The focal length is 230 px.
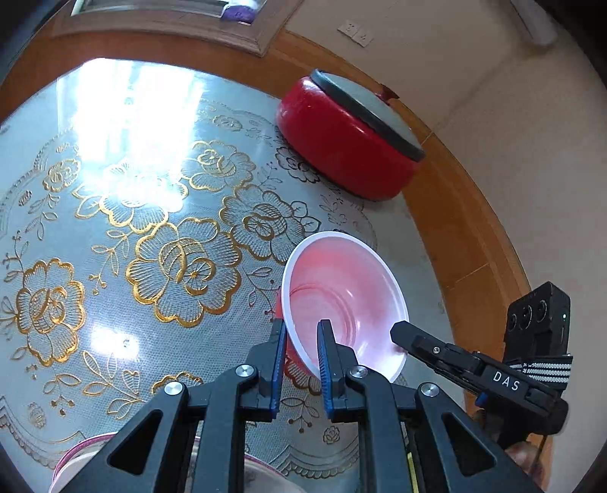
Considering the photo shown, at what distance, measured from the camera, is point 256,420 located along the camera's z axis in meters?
0.067

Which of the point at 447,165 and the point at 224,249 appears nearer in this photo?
the point at 224,249

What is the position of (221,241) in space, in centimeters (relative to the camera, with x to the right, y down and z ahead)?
(-8.7, -2.4, 23.8)

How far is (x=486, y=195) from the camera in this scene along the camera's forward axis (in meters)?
0.879

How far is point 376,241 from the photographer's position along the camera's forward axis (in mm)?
402

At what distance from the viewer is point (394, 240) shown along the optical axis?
44.1 cm

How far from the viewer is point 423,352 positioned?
5.35 inches

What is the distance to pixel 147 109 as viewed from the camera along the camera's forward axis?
0.262 metres

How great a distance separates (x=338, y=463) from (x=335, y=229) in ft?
1.039

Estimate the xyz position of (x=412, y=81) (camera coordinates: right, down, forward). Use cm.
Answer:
(60.3, -100.7, 88.0)

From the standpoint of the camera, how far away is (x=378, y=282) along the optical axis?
0.630 feet

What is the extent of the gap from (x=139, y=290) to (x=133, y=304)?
0.014m

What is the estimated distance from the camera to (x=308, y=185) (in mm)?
373

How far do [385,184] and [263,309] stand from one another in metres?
0.326

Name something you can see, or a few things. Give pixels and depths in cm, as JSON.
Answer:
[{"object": "red lidded electric pot", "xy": [340, 139], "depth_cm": 33.3}, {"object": "red bowl", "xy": [340, 296], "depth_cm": 20.4}, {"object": "blue floral mat", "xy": [152, 226], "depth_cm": 19.9}]

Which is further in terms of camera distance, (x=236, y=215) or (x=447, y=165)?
(x=447, y=165)

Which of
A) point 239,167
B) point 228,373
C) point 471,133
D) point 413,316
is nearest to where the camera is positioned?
point 228,373

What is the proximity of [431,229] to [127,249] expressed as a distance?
135.2cm
